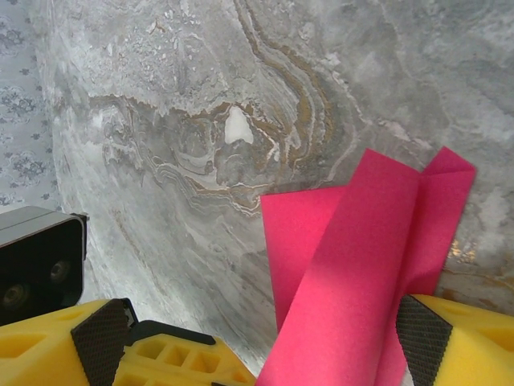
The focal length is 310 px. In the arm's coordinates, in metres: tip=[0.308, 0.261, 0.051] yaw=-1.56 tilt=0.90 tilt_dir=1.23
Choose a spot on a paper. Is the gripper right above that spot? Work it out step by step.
Paper: pixel (361, 244)
Going straight down, the gripper lands at: (289, 298)
Gap right in the picture ~ 0.018 m
Gap up in the picture ~ 0.020 m
Picture right, in the arm's axes = (cos(yaw), sin(yaw)) = (cos(-1.56), sin(-1.56)) = (0.011, -1.000)
Picture up, in the arm's axes = (-sin(yaw), cos(yaw)) = (1.000, 0.011)
Move = gap right * picture right + gap up * picture up = 0.018 * (0.011, -1.000) + 0.020 * (1.000, 0.011) = (0.020, -0.018) m
New position = tip + move = (0.308, 0.261) + (0.020, -0.018) = (0.328, 0.243) m
Distance to move = sqrt(0.020**2 + (-0.018)**2) = 0.027 m
Lined up (within 0.02 m)? 0.027 >= 0.02, so no
